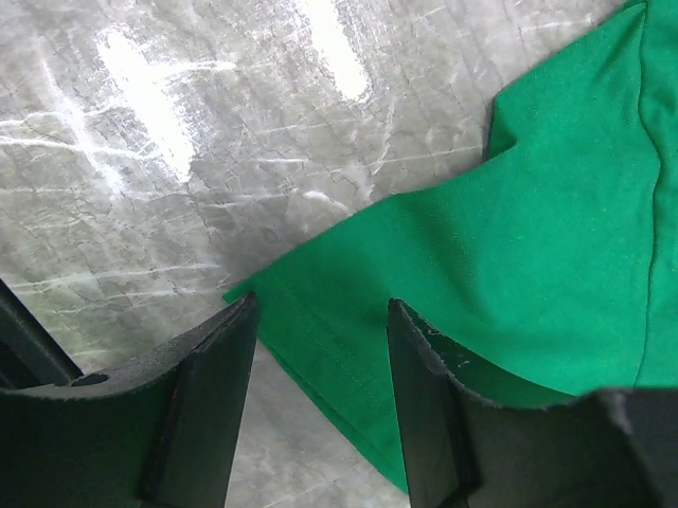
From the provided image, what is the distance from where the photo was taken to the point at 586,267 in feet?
0.545

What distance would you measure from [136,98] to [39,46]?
0.028 m

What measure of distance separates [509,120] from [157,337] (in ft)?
0.484

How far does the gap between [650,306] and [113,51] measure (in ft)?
0.733

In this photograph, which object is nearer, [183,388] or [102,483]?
[102,483]

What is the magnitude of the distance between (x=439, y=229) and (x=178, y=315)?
10.0 centimetres

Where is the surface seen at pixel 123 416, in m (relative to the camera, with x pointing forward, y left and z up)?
(0.059, 0.031, -0.023)

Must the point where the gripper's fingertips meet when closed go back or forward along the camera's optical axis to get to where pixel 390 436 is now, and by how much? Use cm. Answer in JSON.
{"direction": "forward", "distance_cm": 3.0}

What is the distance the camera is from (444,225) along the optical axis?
150 millimetres

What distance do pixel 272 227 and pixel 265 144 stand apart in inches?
1.11

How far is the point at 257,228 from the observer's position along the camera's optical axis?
0.145 meters

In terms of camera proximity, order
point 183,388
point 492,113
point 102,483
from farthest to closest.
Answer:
point 492,113, point 183,388, point 102,483

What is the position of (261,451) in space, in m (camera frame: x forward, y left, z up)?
(0.176, 0.032, -0.083)

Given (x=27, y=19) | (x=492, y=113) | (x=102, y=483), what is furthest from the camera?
(x=492, y=113)

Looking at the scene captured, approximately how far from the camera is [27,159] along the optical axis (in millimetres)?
128

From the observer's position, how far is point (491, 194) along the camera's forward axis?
0.148 meters

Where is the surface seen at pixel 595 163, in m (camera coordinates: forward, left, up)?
(0.152, -0.096, 0.035)

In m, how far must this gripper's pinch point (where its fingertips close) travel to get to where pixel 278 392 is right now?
0.045

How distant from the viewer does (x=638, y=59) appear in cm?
14.0

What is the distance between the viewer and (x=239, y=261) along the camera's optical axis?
148mm

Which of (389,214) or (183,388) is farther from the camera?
(389,214)

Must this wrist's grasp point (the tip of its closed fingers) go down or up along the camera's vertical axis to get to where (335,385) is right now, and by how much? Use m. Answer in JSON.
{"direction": "down", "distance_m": 0.035}

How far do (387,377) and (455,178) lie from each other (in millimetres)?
83

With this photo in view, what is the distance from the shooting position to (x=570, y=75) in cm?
14.0

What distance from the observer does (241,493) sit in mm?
181

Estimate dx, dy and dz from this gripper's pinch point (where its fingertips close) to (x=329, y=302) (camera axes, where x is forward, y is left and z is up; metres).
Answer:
(0.007, -0.003, 0.001)
